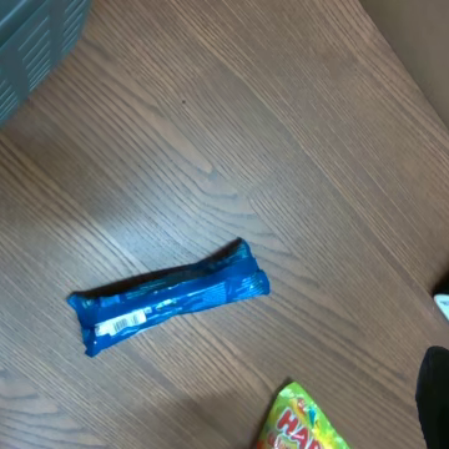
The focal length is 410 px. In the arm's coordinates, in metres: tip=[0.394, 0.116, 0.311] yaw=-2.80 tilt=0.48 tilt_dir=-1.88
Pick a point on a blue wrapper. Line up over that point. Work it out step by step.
Blue wrapper: at (226, 280)
Going straight down, the gripper lands at: (101, 233)
Gap right in the image ≈ 0.118 m
Gap up in the image ≈ -0.045 m
Image right, in the arm's axes = (cos(yaw), sin(yaw)) = (cos(-2.80), sin(-2.80)) = (-0.942, -0.335)
Image up, in the arm's axes = (-sin(yaw), cos(yaw)) = (0.335, -0.942)
Move = gap right × image right + gap up × image up = 0.118 × (-0.942, -0.335) + (-0.045) × (0.335, -0.942) = (-0.126, 0.003) m
Goal = tip + move = (0.394, 0.116) + (-0.126, 0.003) = (0.268, 0.119) m
Distance to move = √((-0.126)² + 0.003²) = 0.126 m
Lined up before the move (within 0.02 m)? 0.126 ≥ 0.02, so no
